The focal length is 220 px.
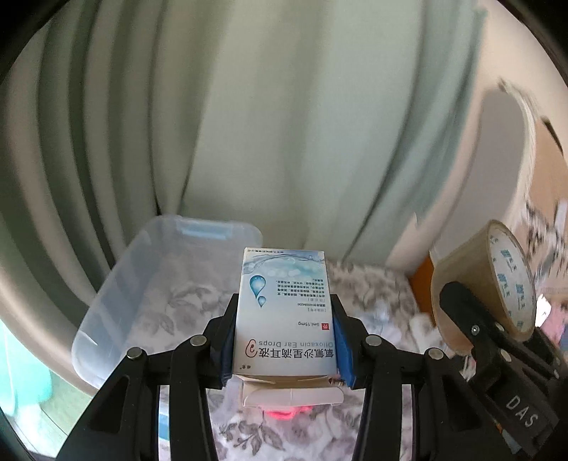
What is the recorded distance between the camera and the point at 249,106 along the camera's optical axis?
0.978 feet

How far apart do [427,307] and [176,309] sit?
579 mm

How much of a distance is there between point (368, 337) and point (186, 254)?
0.423 meters

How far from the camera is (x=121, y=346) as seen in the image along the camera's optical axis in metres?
0.261

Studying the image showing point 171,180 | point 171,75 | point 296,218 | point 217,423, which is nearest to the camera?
point 217,423

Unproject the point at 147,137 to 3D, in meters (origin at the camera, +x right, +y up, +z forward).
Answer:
(-0.237, 0.189, 0.300)

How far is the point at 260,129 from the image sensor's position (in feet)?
1.081

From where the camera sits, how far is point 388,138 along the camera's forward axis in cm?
31.2

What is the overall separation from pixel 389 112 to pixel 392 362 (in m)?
0.369

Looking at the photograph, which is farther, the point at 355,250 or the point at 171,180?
the point at 355,250

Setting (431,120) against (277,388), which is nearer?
(277,388)

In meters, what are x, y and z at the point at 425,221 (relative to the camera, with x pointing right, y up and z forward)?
(0.352, 0.054, 0.447)

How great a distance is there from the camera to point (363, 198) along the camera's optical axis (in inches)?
15.86

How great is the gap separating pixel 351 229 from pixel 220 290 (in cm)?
30.2

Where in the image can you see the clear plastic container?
[117,312]

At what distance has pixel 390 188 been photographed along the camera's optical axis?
37.5 cm

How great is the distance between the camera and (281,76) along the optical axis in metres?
0.259

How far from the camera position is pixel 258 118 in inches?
12.40
